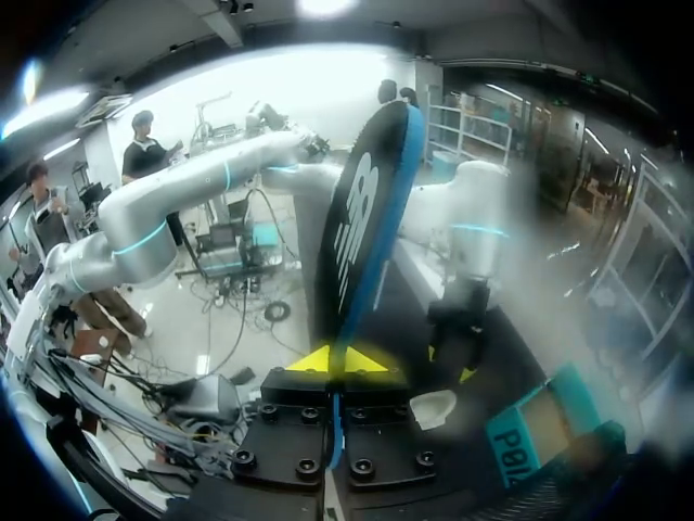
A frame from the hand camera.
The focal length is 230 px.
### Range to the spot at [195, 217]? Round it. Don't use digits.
Three hundred five centimetres

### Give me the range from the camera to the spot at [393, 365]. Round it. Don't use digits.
Fifty-nine centimetres

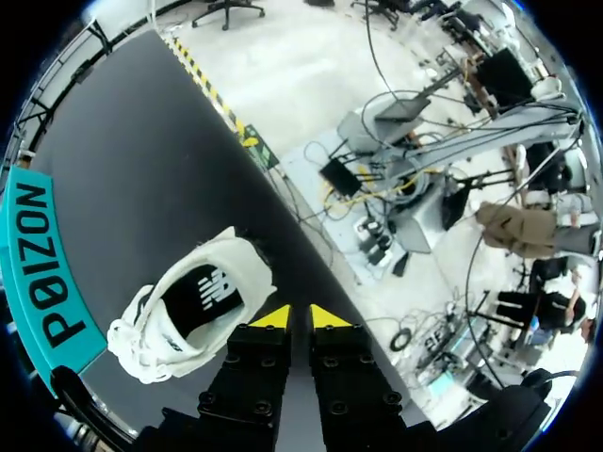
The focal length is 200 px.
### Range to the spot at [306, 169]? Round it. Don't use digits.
Ninety-two centimetres

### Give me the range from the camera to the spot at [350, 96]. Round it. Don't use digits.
One hundred ten centimetres

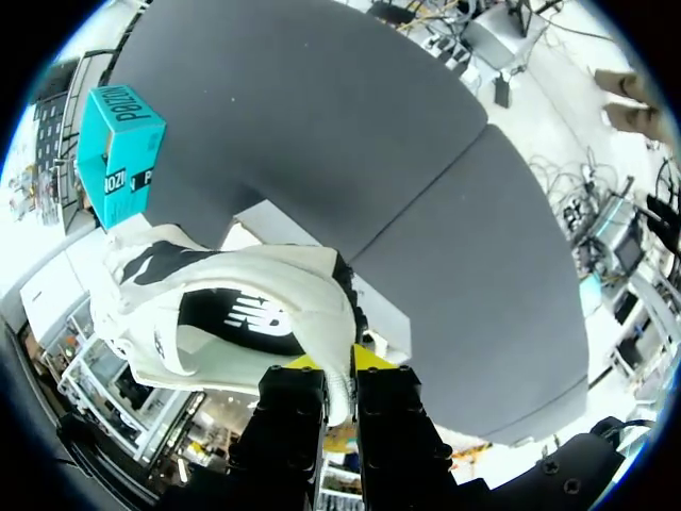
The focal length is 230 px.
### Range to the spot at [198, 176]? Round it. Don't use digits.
Thirty-nine centimetres

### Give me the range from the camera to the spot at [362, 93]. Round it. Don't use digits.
Twenty-seven centimetres

